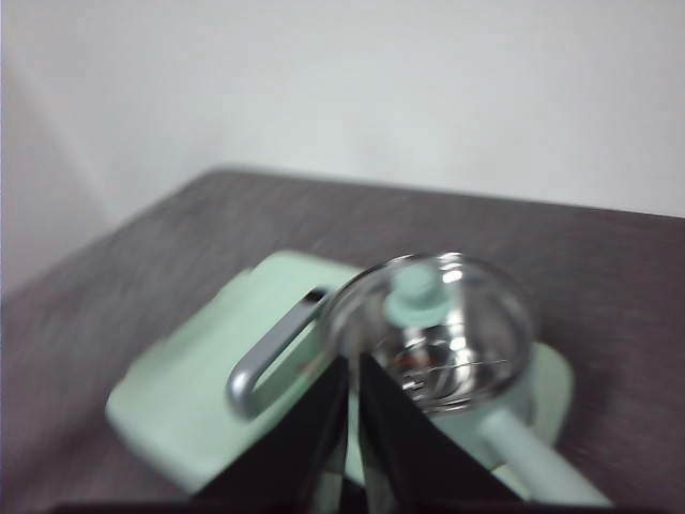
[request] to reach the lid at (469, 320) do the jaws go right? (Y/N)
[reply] Y
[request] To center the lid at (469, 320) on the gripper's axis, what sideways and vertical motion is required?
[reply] The gripper should go 100 millimetres to the right and 128 millimetres down.
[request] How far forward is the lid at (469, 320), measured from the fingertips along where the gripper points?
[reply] About 259 millimetres along the axis.
